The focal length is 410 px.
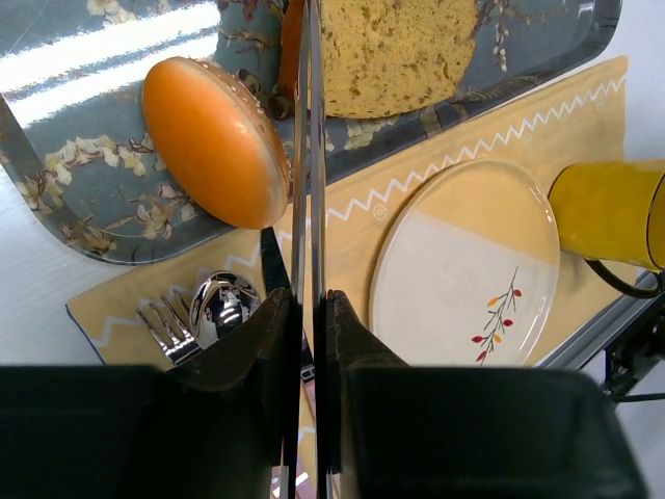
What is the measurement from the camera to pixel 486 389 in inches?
1.29

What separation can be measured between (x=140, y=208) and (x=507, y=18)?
0.283 metres

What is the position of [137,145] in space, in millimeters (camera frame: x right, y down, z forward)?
(-90, -52, 195)

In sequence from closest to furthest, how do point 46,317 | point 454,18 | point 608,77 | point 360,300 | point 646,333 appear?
point 46,317, point 454,18, point 360,300, point 608,77, point 646,333

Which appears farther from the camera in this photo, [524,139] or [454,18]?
[524,139]

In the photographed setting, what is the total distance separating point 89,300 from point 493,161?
0.918ft

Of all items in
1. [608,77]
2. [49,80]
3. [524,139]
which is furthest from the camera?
[608,77]

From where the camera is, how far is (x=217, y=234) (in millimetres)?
213

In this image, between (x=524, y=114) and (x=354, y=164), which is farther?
(x=524, y=114)

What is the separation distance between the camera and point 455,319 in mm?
328

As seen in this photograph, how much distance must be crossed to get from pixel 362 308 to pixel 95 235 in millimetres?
171

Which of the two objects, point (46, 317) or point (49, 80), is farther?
point (46, 317)

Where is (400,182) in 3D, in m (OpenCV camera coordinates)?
(0.052, -0.048, 0.279)

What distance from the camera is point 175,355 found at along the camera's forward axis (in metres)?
0.224

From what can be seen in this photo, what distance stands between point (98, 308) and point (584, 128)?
410mm

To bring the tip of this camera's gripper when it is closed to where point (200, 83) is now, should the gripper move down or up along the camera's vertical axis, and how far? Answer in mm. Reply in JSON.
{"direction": "up", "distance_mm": 85}

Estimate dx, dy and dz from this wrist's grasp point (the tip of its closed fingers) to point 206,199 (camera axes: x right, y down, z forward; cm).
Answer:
(-4.9, -4.2, 3.9)

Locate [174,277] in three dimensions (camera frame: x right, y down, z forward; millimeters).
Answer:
(-79, 12, 213)

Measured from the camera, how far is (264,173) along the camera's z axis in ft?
0.579

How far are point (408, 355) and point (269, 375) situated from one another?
24.2cm

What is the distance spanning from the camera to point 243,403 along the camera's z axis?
6.2 cm

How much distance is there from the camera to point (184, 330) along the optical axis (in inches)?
8.62

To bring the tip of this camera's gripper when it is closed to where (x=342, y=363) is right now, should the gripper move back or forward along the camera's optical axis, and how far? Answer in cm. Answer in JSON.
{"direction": "back", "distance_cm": 6.9}

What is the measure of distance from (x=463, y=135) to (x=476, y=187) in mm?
41

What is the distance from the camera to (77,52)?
0.577 feet

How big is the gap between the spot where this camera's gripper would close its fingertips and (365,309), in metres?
0.144

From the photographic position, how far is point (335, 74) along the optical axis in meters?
0.206
